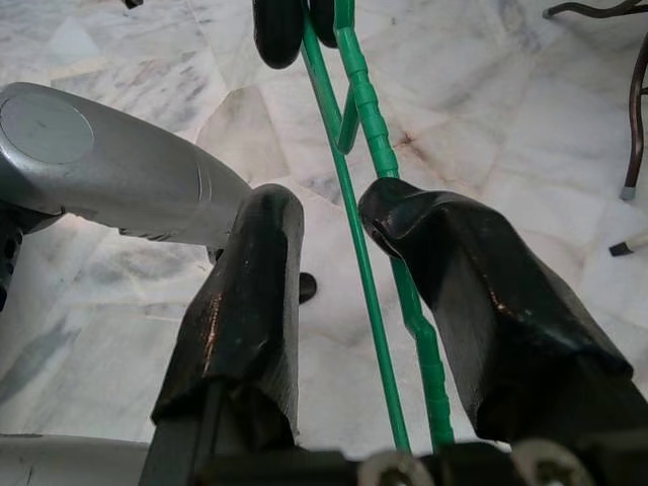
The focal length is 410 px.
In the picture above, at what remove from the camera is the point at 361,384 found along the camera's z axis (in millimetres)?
778

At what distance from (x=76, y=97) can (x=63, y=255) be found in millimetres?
862

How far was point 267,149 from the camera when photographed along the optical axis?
1.029 metres

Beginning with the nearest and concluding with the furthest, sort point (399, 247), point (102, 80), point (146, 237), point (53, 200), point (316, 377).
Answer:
point (399, 247), point (53, 200), point (146, 237), point (316, 377), point (102, 80)

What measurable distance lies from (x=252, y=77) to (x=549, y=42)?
0.829 metres

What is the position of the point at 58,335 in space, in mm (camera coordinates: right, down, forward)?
(-590, 220, 913)

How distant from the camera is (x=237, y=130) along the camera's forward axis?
105.9 centimetres

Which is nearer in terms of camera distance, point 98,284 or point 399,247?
point 399,247

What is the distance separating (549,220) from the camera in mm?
898

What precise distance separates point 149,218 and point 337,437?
60.0 cm

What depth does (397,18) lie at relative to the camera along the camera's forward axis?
1208 mm

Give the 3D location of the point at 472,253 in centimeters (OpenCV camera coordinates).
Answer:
(2.3, 0.2, 6.2)

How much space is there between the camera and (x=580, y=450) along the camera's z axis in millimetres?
57

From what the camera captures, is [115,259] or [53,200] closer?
[53,200]

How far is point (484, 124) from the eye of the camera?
3.322ft

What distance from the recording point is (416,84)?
1087 mm

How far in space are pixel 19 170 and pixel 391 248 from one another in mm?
251

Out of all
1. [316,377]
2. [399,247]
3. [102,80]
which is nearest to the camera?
[399,247]

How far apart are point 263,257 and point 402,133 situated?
1016 millimetres

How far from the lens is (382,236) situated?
0.284ft

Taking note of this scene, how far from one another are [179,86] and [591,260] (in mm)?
1115

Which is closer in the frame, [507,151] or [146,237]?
[146,237]

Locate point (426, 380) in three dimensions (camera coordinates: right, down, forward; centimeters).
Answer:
(2.1, 2.9, 8.1)
